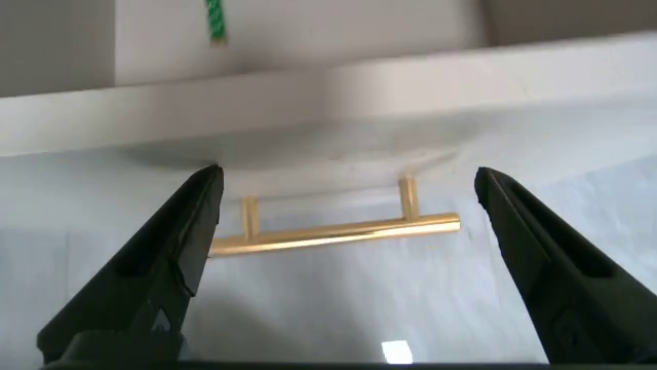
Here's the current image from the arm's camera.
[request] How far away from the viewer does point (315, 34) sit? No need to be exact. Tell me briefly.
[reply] 28 cm or so.
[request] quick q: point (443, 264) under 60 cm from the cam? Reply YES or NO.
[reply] YES
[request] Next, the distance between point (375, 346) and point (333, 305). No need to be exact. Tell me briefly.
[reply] Estimated: 4 cm.
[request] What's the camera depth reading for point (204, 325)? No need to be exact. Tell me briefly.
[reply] Close to 26 cm.
